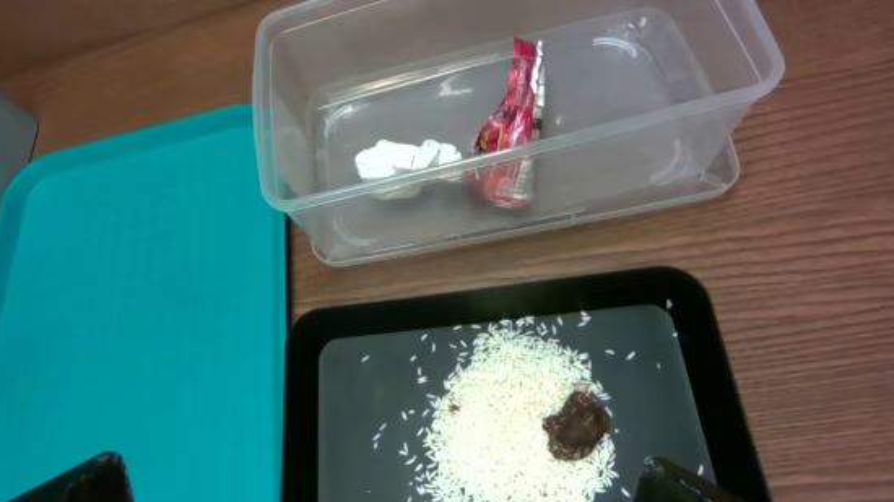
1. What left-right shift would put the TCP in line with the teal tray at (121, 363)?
0.218 metres left
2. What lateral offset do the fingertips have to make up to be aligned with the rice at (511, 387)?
0.087 metres right
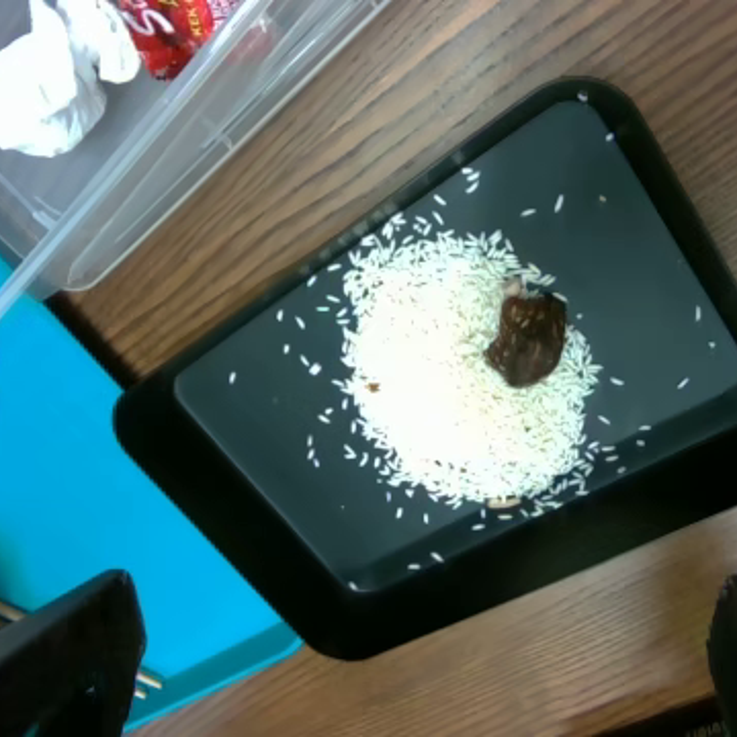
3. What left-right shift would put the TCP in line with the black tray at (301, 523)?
0.069 metres left
